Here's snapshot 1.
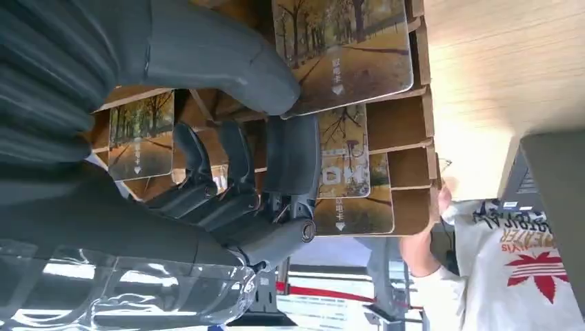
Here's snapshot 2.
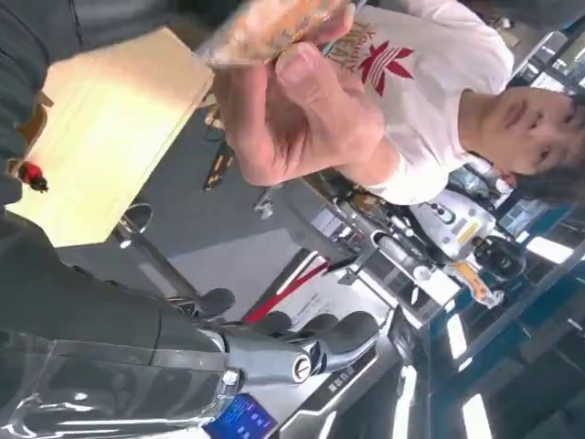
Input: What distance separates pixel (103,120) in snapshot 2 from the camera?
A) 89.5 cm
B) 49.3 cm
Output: B
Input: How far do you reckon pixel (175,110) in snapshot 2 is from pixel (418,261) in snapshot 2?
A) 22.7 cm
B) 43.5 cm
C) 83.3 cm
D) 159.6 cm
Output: D
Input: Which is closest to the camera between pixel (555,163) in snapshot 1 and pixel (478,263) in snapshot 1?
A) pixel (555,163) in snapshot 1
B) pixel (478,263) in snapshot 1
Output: A
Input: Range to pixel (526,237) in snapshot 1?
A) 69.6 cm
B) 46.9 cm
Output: A
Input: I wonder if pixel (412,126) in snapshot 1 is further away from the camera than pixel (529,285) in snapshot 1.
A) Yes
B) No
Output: B
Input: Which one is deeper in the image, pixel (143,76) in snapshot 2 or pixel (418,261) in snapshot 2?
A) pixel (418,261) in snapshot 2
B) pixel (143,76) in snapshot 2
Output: A
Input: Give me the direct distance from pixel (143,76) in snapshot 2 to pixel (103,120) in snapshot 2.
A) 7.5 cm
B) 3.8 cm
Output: A
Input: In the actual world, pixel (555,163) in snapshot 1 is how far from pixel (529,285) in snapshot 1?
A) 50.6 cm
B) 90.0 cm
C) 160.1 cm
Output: A
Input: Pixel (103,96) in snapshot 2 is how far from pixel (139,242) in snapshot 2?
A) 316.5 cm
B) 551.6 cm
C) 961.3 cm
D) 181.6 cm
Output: D
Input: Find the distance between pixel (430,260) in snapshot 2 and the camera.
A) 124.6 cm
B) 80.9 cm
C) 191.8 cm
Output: C
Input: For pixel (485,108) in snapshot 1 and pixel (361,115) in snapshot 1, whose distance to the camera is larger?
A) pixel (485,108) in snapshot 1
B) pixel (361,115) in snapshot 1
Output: A
